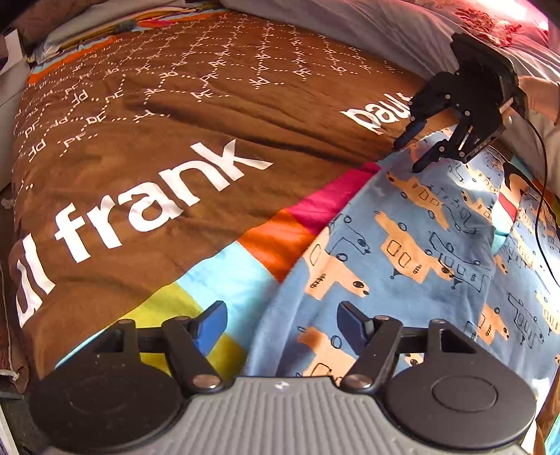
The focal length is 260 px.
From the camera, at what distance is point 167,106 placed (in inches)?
11.16

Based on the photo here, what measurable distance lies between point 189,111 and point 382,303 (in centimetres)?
30.4

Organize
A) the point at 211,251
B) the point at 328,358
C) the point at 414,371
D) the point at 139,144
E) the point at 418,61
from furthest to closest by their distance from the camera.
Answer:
the point at 418,61 > the point at 139,144 > the point at 211,251 > the point at 328,358 > the point at 414,371

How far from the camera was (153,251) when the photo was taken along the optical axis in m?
0.18

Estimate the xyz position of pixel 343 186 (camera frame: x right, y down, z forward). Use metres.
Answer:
(0.063, -0.058, 0.260)

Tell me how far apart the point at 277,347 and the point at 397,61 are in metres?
0.73

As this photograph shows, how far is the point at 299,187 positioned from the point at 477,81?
10.79 inches

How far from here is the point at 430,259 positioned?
0.729 ft

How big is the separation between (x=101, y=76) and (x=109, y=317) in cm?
48.2

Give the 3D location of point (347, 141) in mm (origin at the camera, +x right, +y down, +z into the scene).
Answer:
(82, -129, 305)

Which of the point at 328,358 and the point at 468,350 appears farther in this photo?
the point at 328,358

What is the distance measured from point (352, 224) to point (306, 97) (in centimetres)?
23.7

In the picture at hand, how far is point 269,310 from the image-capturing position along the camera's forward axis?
166mm

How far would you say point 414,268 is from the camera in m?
0.21

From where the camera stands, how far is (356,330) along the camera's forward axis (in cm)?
10.6

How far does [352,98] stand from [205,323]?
414mm

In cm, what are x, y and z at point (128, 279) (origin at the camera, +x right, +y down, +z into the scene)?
(-11.3, 2.7, 16.4)

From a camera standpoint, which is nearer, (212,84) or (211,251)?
(211,251)

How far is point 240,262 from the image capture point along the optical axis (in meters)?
0.20

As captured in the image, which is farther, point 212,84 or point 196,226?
point 212,84

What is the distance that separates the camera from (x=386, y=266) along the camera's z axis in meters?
0.21

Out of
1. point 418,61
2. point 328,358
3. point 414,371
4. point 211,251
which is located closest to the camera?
point 414,371

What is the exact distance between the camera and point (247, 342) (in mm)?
166
